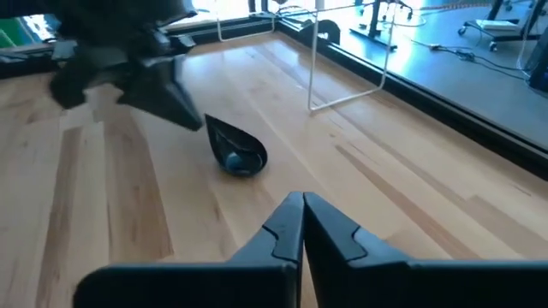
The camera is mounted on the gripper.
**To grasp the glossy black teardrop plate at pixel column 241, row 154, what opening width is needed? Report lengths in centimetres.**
4.3 centimetres

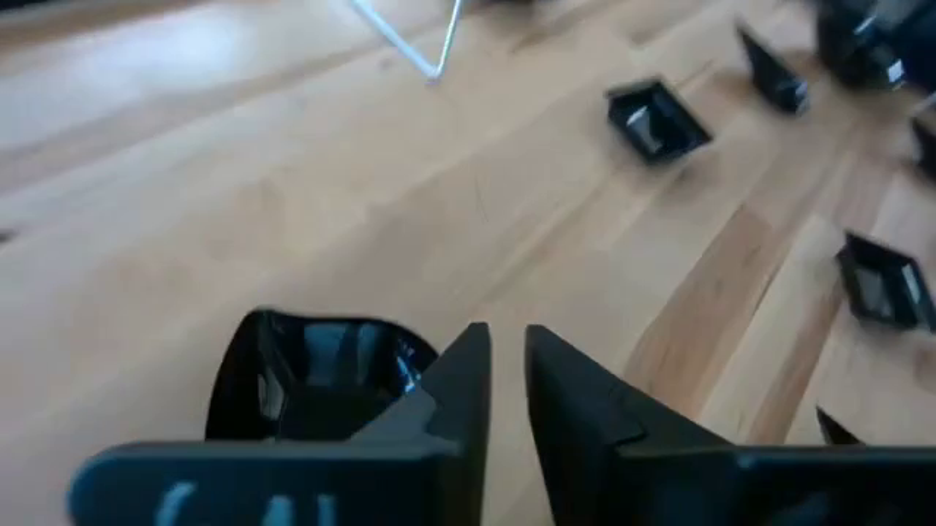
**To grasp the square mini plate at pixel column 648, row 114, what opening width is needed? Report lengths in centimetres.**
6.2 centimetres

